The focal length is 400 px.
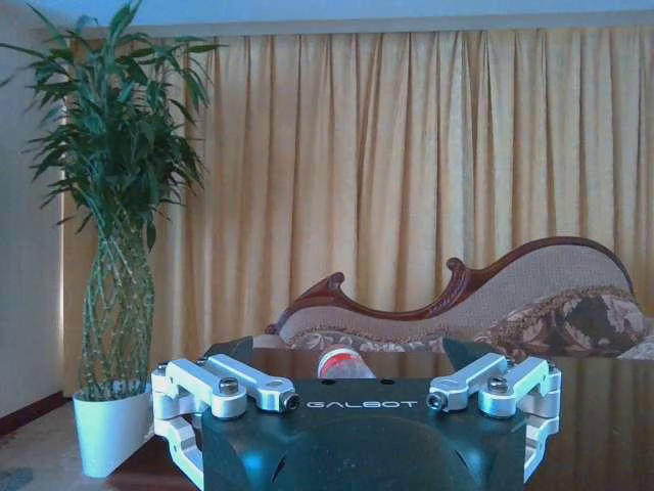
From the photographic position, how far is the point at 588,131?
240.6 cm

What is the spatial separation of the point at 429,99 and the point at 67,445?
2.761 metres

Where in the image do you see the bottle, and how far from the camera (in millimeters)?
(344, 362), 472 millimeters

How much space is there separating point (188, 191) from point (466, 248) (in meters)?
1.751

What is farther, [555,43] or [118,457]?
[555,43]

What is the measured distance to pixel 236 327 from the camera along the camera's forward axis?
99.43 inches

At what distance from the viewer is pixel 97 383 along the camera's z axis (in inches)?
73.01

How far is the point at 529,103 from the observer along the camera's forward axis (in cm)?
243.8

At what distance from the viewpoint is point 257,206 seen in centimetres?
251.6

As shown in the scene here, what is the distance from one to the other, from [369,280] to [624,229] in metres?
1.555

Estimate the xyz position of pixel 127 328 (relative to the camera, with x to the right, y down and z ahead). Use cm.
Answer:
(-96.9, 37.3, 191.9)

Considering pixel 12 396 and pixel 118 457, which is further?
pixel 12 396

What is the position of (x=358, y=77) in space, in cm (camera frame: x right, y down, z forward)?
(17.9, -107.7, 248.5)

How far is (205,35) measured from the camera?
2.482 m

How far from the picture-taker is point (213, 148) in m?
2.532

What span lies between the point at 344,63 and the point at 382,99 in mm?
324

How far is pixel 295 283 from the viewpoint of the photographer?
251.1 centimetres

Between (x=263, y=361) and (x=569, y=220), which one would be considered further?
(x=569, y=220)
